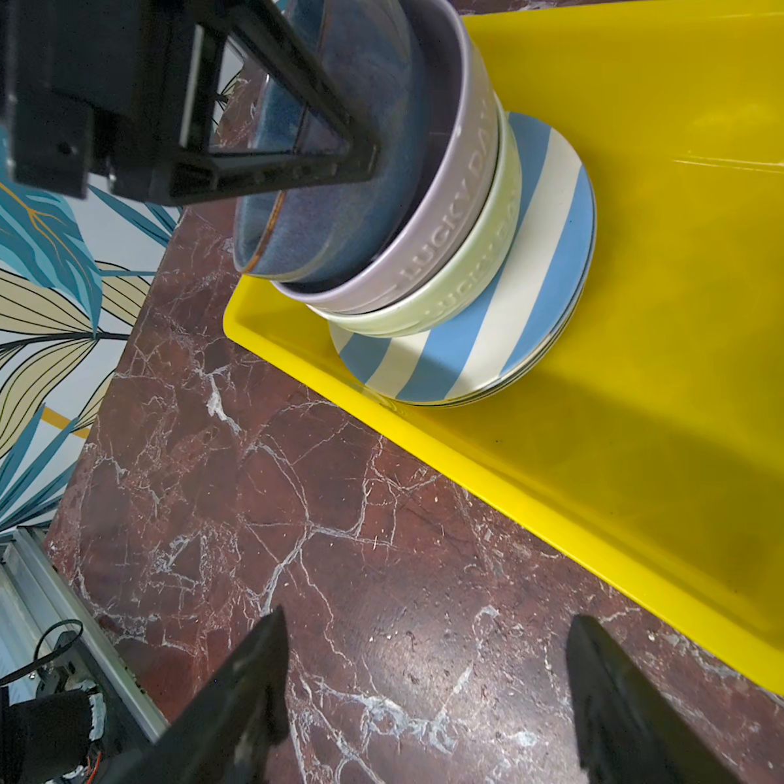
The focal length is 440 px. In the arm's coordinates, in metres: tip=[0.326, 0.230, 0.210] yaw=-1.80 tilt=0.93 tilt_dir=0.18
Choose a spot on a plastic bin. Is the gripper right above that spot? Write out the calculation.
Plastic bin: pixel (780, 379)
Going straight down, the gripper lands at: (574, 585)
Error right in the image ≈ 0.119 m
Error up in the image ≈ 0.096 m
Image right, in the arm's axes = (cos(yaw), sin(yaw)) = (cos(-1.80), sin(-1.80)) = (-0.227, -0.974)
Image up, in the arm's axes = (-sin(yaw), cos(yaw)) = (0.974, -0.227)
Move = error right × image right + error up × image up = 0.119 × (-0.227, -0.974) + 0.096 × (0.974, -0.227) = (0.066, -0.138) m
Target = tip + move = (0.326, 0.230) + (0.066, -0.138) = (0.392, 0.092) m
Length of the move = √(0.066² + (-0.138)²) = 0.153 m
Lined up (within 0.02 m)? 0.153 ≥ 0.02, so no
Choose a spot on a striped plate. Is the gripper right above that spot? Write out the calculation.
Striped plate: pixel (444, 366)
Going straight down, the gripper lands at: (574, 585)
Error right in the image ≈ -0.058 m
Error up in the image ≈ 0.124 m
Image right, in the arm's axes = (cos(yaw), sin(yaw)) = (cos(-1.80), sin(-1.80)) = (-0.227, -0.974)
Image up, in the arm's axes = (-sin(yaw), cos(yaw)) = (0.974, -0.227)
Move = error right × image right + error up × image up = -0.058 × (-0.227, -0.974) + 0.124 × (0.974, -0.227) = (0.134, 0.028) m
Target = tip + move = (0.326, 0.230) + (0.134, 0.028) = (0.460, 0.258) m
Length of the move = √(0.134² + 0.028²) = 0.137 m
Lined up (within 0.02 m)? 0.137 ≥ 0.02, so no
